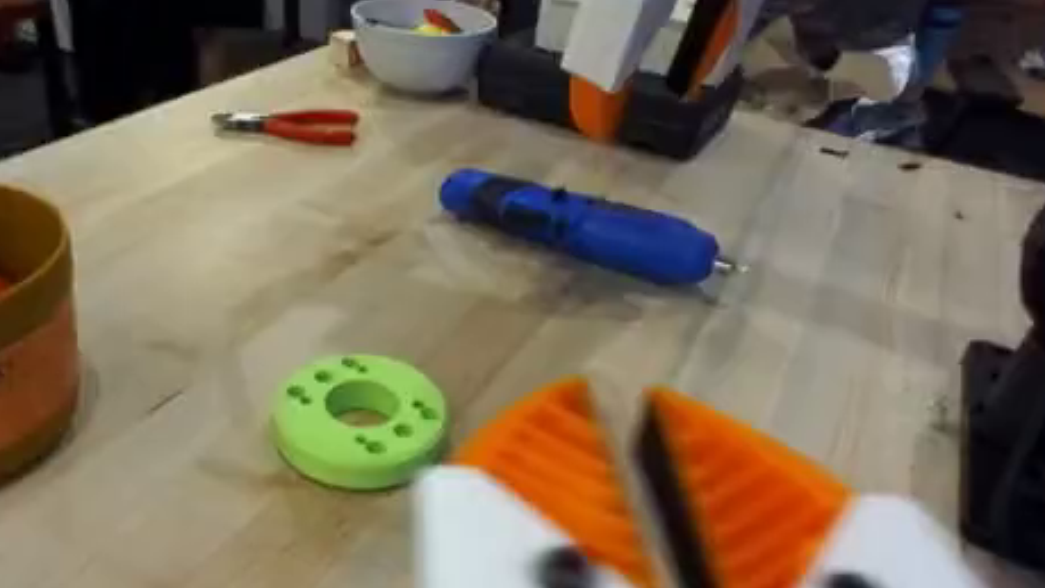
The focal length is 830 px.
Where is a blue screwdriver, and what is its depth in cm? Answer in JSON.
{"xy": [643, 242], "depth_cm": 56.4}
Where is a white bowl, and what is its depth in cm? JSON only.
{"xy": [420, 64], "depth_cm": 82.6}
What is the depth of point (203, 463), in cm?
40.7
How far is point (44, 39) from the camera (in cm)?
252.7
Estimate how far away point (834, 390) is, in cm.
49.9
